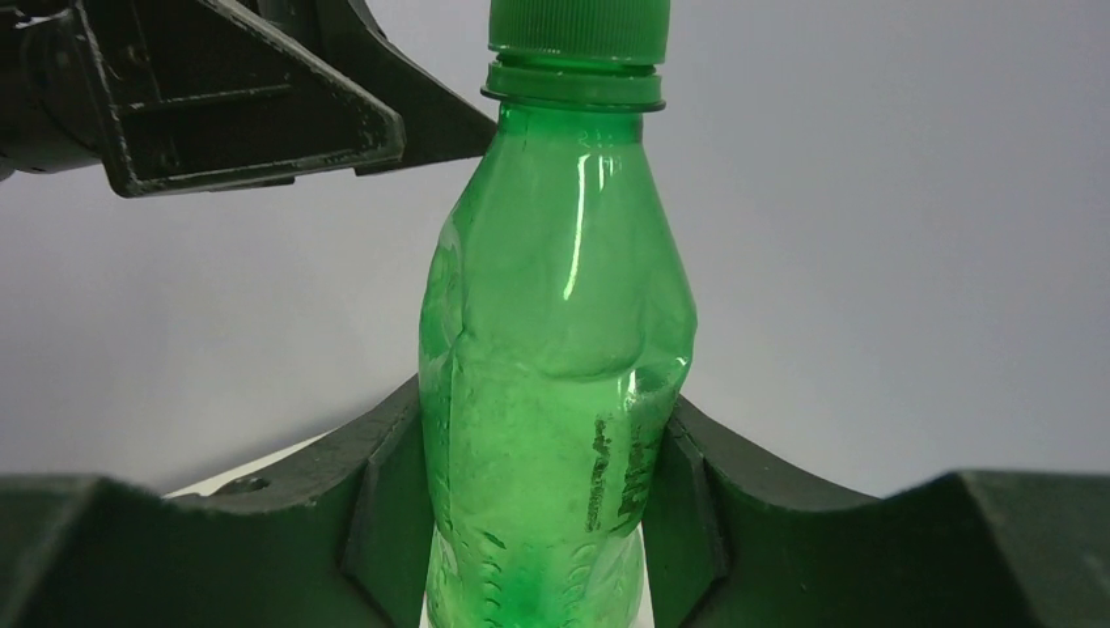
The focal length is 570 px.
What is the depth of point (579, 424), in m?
0.100
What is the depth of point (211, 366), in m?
0.694
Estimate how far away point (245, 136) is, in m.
0.170
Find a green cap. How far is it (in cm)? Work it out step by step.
Location: (576, 33)
Opposite edges: (491, 48), (664, 54)
Apparent size = sqrt((664 - 491)**2 + (54 - 48)**2) = 173 px
True size ~ 2.8 cm
Distance from the camera = focal length * true size / apparent size = 570 * 2.8 / 173 = 9.2 cm
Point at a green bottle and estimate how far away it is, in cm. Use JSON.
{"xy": [560, 319], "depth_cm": 9.4}
